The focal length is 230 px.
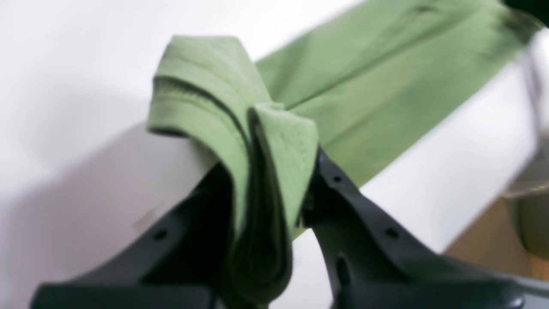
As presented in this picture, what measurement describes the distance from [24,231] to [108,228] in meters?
0.051

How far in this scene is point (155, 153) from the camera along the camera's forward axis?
178mm

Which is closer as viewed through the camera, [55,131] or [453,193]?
[55,131]

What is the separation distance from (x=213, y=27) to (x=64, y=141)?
14.2 cm

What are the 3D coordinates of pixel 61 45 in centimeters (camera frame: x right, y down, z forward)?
(-15.7, -8.0, 16.5)

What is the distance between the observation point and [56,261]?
15.5cm

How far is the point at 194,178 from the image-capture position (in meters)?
0.183

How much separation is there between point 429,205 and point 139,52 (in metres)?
0.309

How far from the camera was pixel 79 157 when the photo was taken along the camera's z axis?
164 millimetres

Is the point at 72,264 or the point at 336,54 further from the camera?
the point at 336,54

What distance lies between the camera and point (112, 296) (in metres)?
0.039

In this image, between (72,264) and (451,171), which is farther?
(451,171)

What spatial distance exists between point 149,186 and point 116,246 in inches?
1.83

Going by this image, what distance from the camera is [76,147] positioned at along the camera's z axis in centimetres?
16.4

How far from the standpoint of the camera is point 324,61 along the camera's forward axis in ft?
0.704

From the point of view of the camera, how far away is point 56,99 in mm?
163

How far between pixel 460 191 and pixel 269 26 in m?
0.272

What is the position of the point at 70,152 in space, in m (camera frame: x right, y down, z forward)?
(-0.148, -0.003, 0.163)

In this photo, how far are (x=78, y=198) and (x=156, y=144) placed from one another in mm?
63

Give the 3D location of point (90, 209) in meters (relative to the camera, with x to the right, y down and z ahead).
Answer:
(-0.133, 0.037, 0.163)

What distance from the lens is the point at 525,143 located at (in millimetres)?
301
